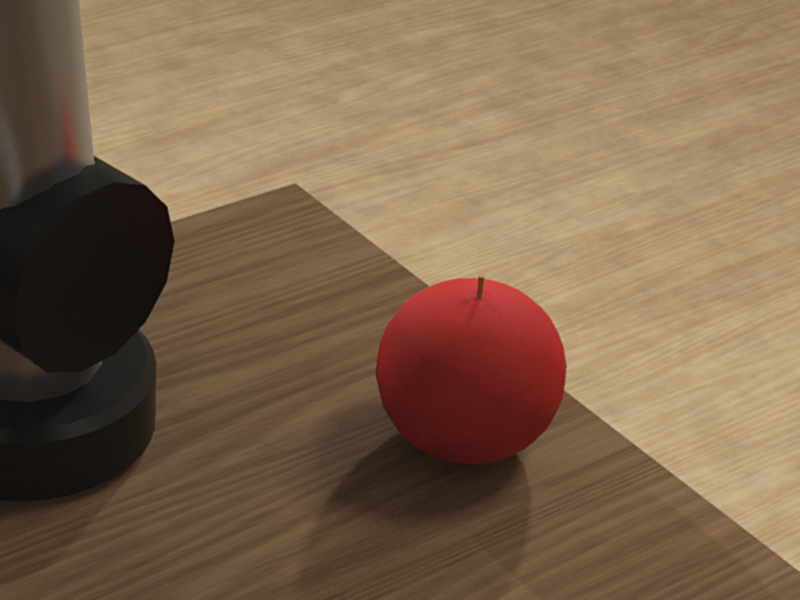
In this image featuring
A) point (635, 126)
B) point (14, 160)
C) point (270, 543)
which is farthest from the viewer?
point (635, 126)

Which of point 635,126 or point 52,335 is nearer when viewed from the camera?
point 52,335

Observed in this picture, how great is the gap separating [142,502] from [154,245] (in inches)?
4.03

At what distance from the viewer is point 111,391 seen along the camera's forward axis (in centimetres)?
86.5

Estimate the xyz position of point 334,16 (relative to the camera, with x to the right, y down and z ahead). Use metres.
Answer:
(-0.091, -0.396, 3.087)

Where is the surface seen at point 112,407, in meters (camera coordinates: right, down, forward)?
(-0.111, 0.042, 0.857)

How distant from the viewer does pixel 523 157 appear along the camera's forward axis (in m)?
2.790

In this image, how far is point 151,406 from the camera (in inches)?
34.74

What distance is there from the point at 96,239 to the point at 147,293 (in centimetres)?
4.3

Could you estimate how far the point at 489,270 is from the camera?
256.2 centimetres

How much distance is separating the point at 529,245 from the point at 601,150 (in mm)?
263

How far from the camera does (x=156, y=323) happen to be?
0.968 m

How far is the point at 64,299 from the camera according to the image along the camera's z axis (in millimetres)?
817

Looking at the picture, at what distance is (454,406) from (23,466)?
167mm

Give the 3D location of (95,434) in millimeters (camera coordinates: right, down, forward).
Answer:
(-117, 52, 850)

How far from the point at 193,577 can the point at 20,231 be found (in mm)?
145

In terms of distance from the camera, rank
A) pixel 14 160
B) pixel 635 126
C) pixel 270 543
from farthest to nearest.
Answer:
pixel 635 126 > pixel 270 543 > pixel 14 160

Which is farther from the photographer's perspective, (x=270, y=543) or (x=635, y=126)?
(x=635, y=126)

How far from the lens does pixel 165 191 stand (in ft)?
8.718

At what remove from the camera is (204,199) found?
8.689 ft

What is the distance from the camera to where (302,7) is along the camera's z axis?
10.182ft

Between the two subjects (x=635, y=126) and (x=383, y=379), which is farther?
(x=635, y=126)

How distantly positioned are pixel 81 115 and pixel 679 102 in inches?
86.79
